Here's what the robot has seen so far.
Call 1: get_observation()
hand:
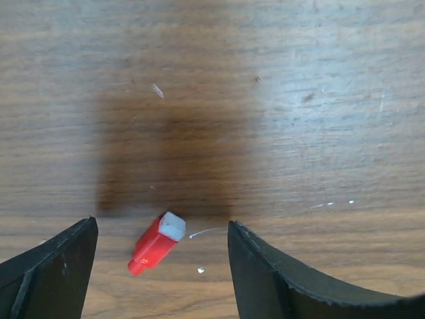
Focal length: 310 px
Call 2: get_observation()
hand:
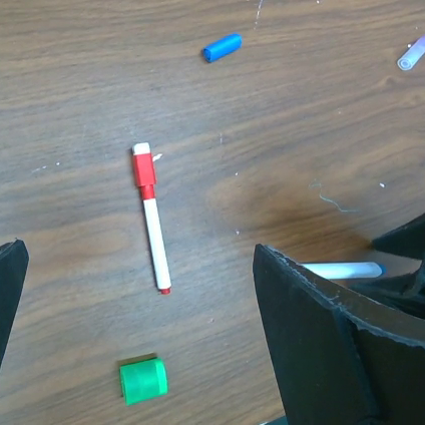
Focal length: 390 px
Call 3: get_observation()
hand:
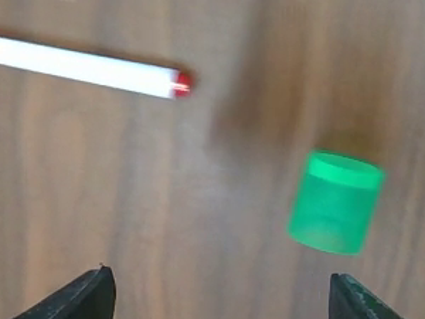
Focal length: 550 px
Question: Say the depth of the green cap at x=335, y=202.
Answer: The depth is 0.182 metres.

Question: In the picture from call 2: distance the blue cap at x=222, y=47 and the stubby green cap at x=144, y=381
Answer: I get 0.256 metres.

